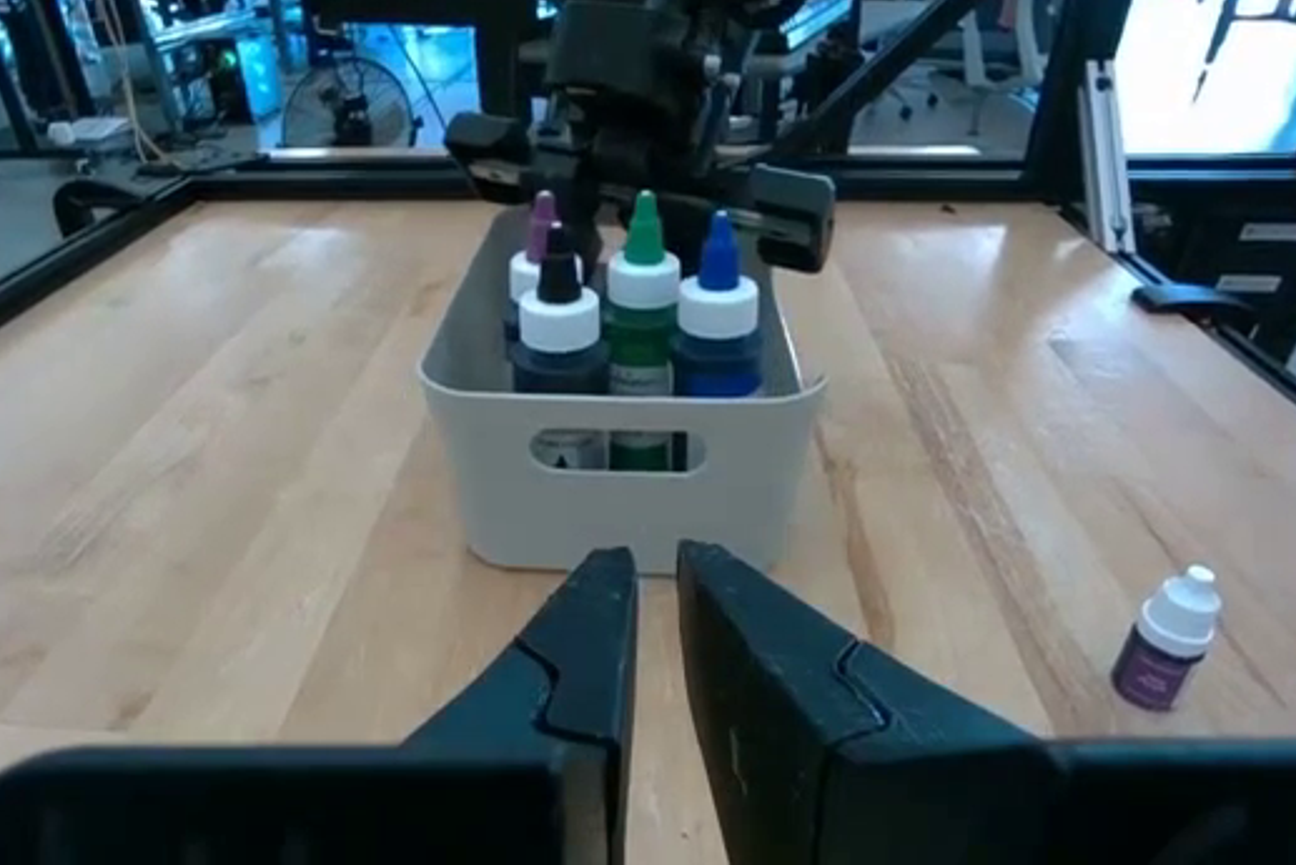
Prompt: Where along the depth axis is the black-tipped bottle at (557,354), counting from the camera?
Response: 0.280 m

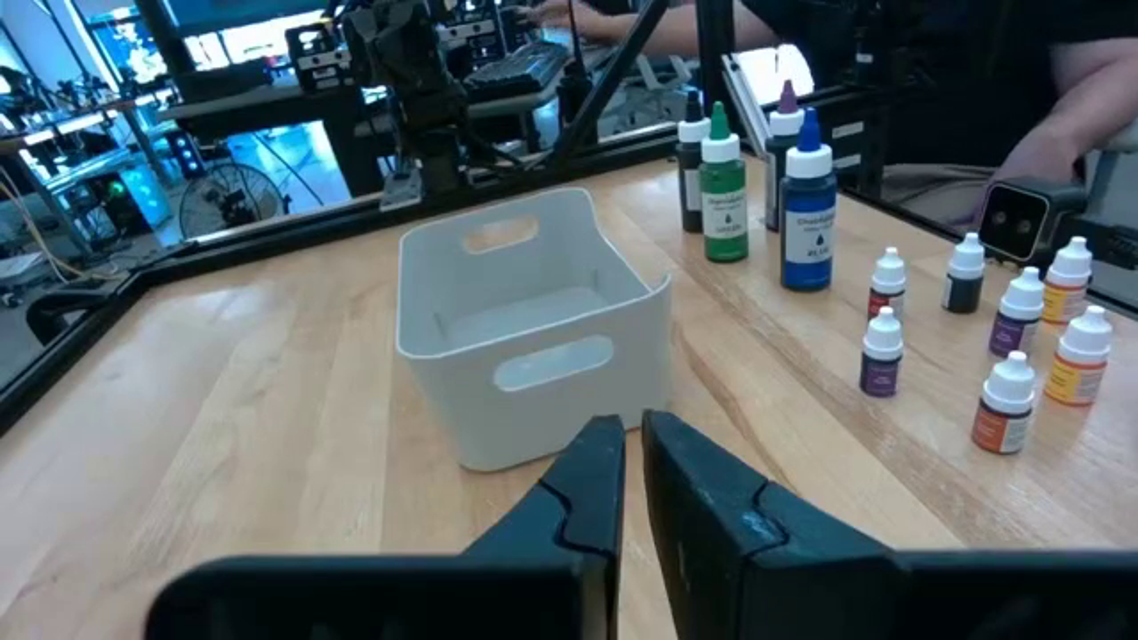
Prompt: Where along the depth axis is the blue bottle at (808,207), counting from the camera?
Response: 0.376 m

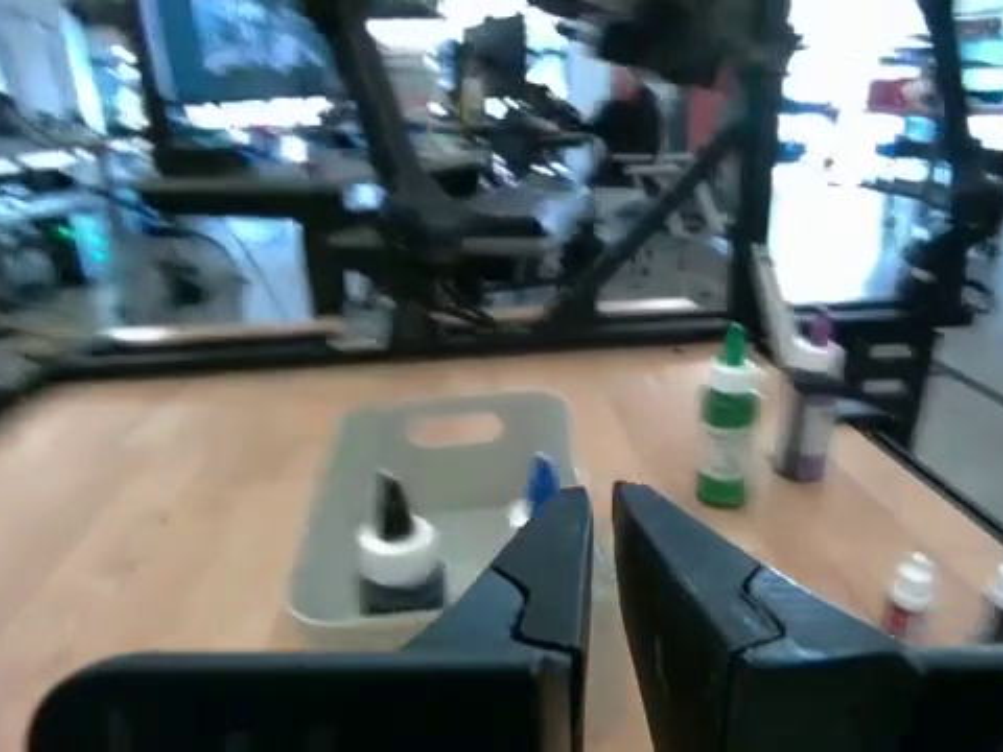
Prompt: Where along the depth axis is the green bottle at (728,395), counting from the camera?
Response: 0.422 m

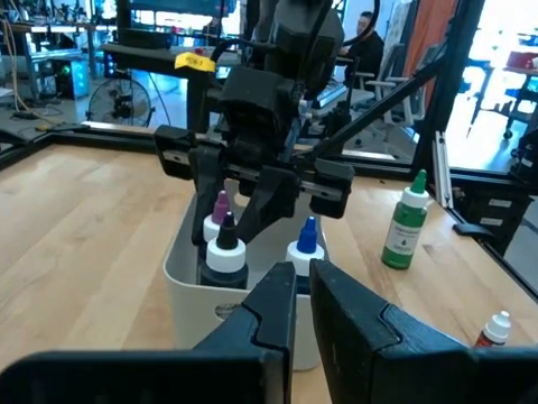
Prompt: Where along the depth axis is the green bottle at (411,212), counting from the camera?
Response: 0.409 m

